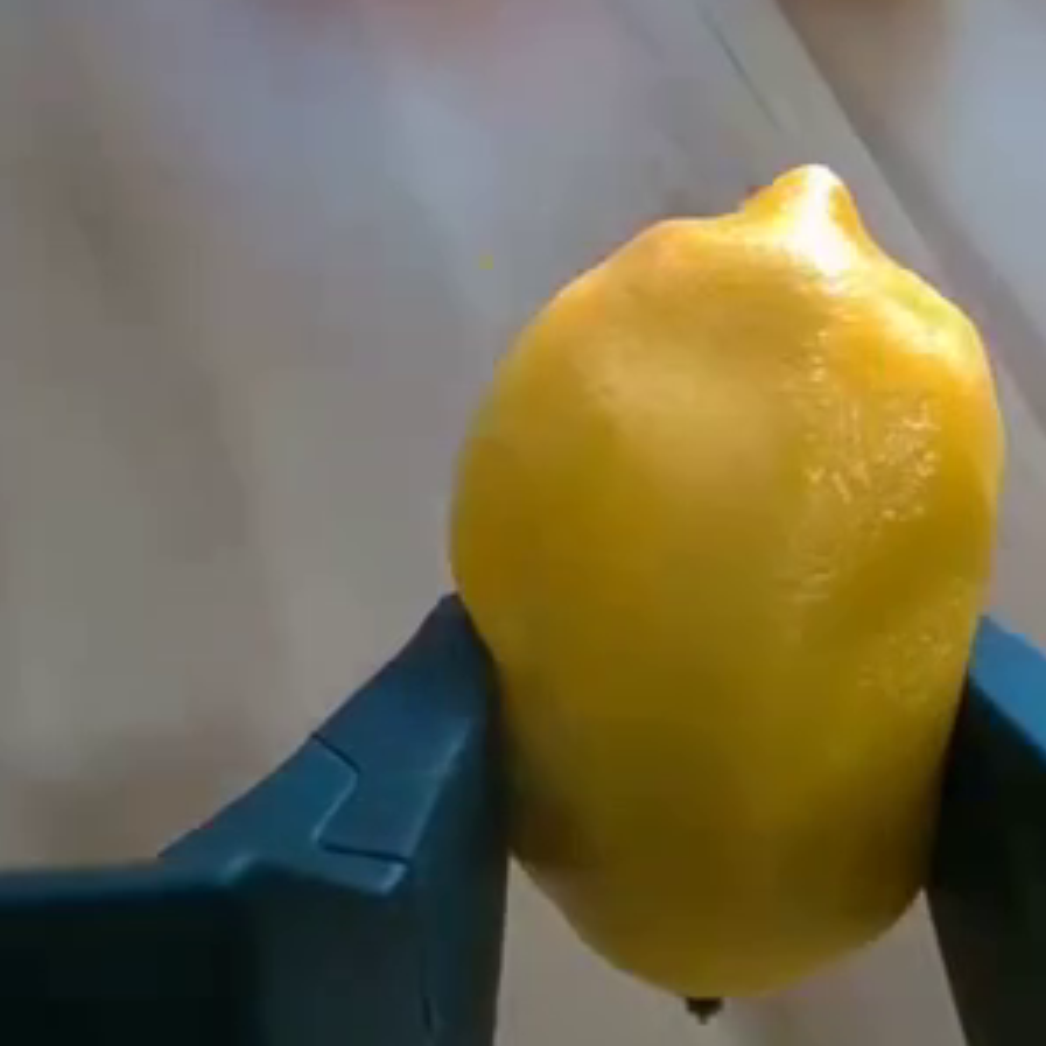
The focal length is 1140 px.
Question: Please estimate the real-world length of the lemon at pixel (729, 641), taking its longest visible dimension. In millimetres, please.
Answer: 61

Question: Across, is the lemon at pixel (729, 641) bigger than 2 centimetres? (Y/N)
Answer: Y

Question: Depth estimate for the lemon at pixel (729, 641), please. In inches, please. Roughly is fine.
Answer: 3

